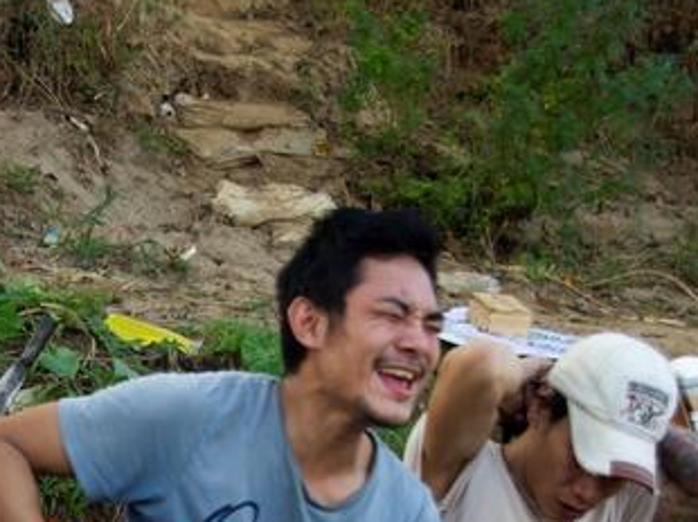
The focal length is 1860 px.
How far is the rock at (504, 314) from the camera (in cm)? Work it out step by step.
Opposite edges: (469, 312), (533, 317)
Physical size ≈ 23.5 cm
Size in the image = √((533 - 469)² + (317 - 312)²) = 64 px
Depth = focal length · physical size / size in the image = 1860 · 23.5 / 64 = 683.0 cm
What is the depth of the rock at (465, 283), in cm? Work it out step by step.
Opposite edges: (437, 283), (499, 283)
Physical size ≈ 25.8 cm
Size in the image = 499 - 437 = 62 px
Depth = focal length · physical size / size in the image = 1860 · 25.8 / 62 = 774.0 cm
